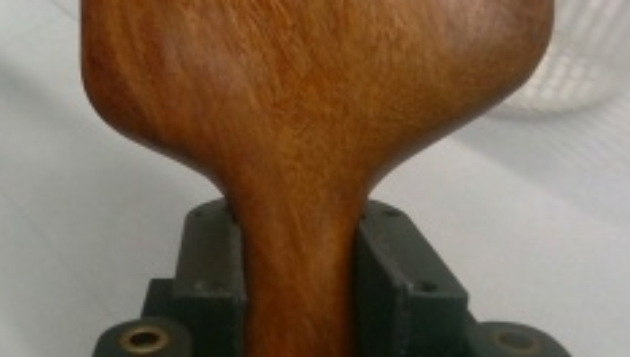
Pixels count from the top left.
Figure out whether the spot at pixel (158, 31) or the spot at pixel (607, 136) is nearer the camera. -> The spot at pixel (158, 31)
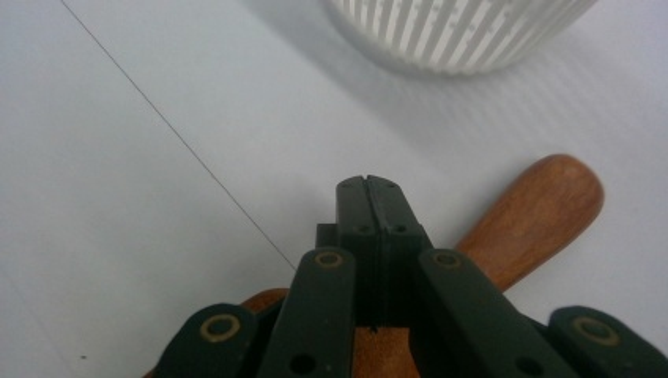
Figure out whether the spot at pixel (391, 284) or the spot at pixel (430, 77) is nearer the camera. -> The spot at pixel (391, 284)
